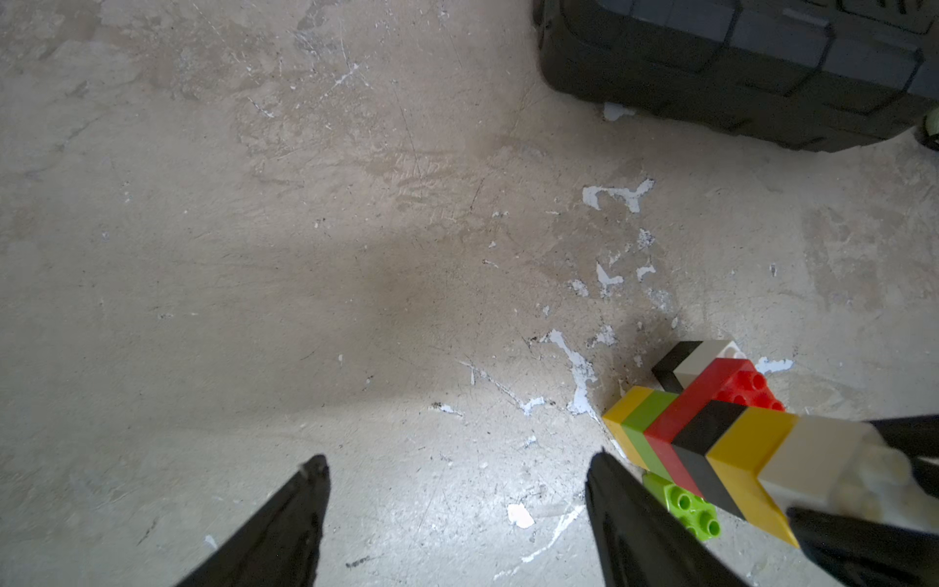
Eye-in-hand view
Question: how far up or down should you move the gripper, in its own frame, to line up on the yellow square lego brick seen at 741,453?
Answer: down by 2.2 centimetres

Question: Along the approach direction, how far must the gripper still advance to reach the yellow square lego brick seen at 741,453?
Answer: around 2.3 centimetres

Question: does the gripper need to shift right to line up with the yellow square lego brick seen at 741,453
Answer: yes

